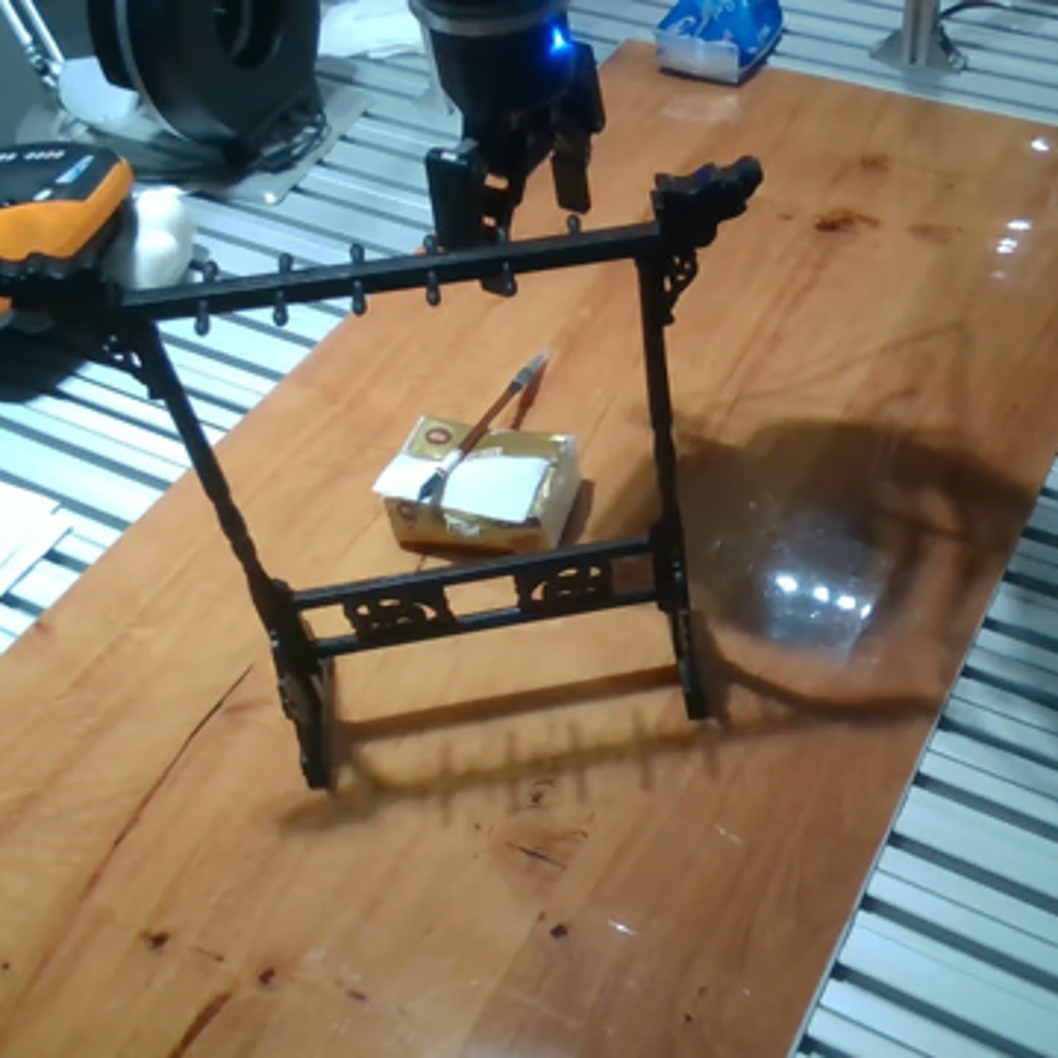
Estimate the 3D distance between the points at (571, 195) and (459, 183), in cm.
13.7
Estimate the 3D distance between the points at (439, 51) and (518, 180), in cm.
8.1
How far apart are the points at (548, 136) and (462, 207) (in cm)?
8.3
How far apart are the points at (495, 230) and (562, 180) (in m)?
0.100
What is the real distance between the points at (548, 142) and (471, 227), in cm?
8.4
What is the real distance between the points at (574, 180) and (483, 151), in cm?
11.1
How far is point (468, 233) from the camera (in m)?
0.747
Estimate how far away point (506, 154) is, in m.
0.754
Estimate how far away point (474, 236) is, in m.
0.748
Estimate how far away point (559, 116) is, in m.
0.776
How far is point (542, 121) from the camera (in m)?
0.774
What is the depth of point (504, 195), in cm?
76.3
